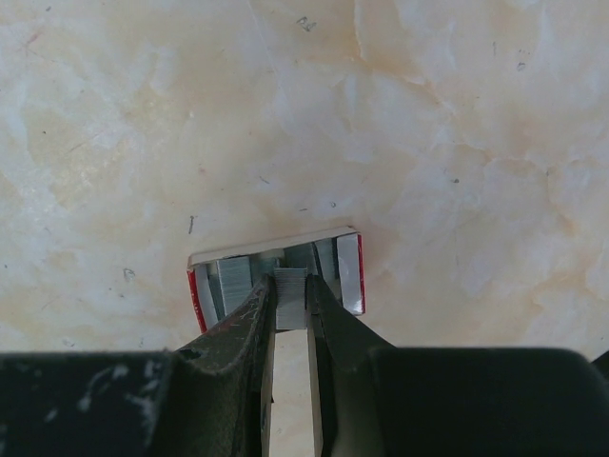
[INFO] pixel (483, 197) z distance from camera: 16.4 cm
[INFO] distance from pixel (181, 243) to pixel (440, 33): 12.6 cm
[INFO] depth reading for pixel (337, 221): 15.4 cm
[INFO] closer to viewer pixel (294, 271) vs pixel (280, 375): pixel (294, 271)
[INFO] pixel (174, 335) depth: 15.5 cm
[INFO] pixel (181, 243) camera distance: 14.3 cm
